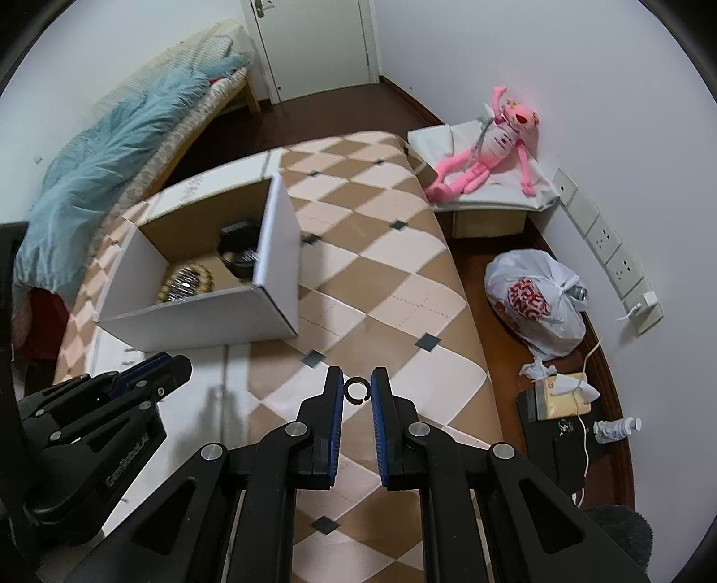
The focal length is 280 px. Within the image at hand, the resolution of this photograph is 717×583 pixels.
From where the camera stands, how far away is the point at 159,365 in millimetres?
136

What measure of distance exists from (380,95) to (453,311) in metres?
2.10

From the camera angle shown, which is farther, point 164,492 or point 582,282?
point 582,282

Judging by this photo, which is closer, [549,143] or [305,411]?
[305,411]

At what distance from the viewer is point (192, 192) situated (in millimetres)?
362

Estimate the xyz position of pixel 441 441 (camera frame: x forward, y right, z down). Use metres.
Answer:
(0.068, 0.024, 0.038)

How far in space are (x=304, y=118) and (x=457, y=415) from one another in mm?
1932

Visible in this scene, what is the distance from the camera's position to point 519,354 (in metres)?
0.59

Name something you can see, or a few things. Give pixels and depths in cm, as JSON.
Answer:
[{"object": "white plastic bag", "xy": [533, 305], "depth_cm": 47.7}, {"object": "pink plush toy", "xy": [489, 148], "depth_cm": 61.6}, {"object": "checkered mat", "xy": [381, 287], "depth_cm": 22.1}, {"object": "box", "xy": [202, 310], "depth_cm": 16.2}]

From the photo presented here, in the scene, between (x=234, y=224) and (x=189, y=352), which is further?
(x=234, y=224)

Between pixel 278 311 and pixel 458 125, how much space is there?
3.101ft

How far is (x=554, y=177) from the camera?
53.3 centimetres

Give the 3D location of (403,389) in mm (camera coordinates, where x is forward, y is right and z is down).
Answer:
(178, 32, 56)

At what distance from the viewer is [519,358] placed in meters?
0.58

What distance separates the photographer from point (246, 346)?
8.27 inches

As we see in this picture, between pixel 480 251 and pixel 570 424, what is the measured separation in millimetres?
547

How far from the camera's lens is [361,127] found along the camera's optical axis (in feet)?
4.31

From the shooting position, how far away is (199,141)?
65.96 inches
